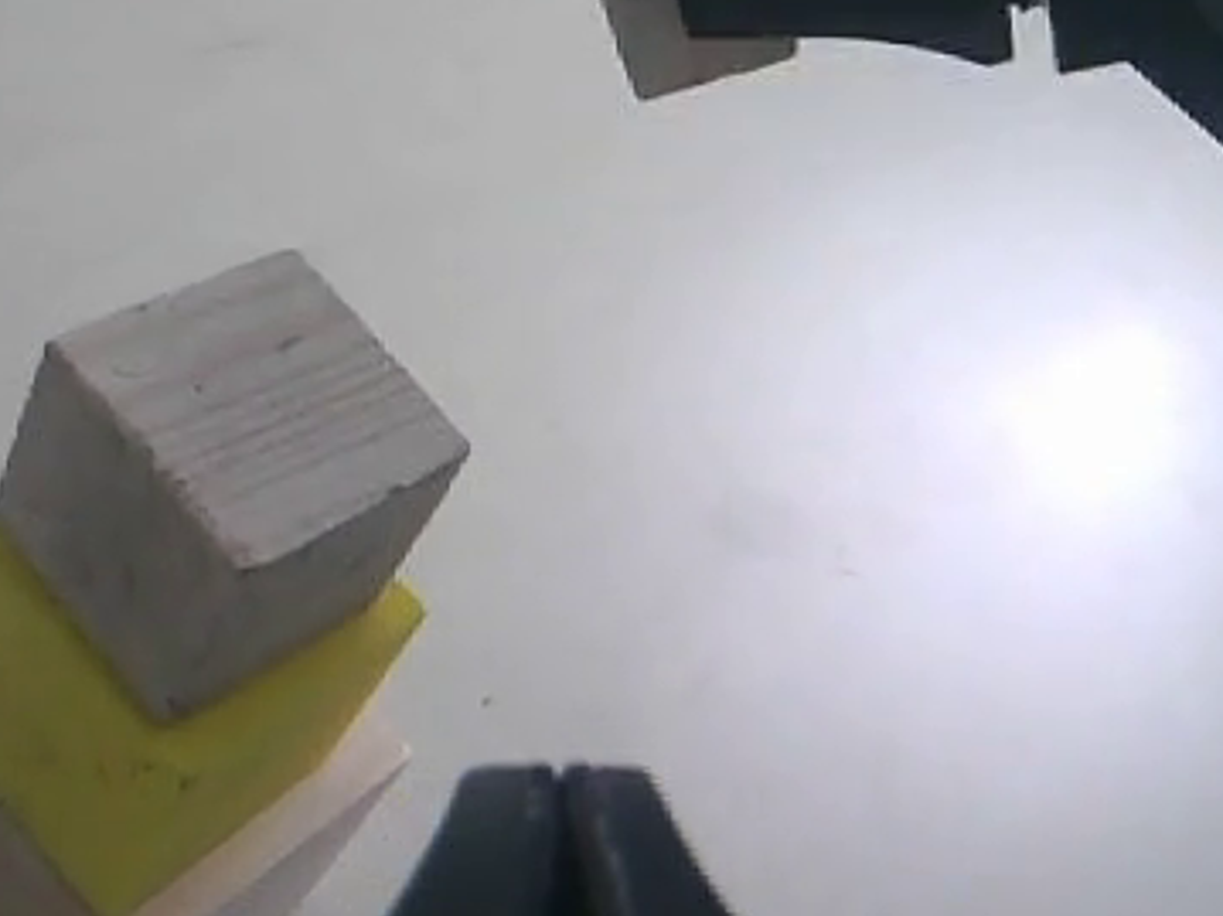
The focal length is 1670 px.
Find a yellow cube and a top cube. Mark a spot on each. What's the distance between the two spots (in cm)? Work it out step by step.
Yellow cube: pixel (120, 795), depth ≈ 28.8 cm
Top cube: pixel (233, 468), depth ≈ 25.4 cm
Difference across the image ≈ 6.2 cm
Depth difference = 28.8 − 25.4 = 3.4 cm
Total distance = √(difference across the image² + depth difference²) = √(6.2² + 3.4²) = 7.1 cm
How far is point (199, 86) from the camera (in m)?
0.582
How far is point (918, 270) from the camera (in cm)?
68.9
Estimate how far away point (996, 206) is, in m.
0.741
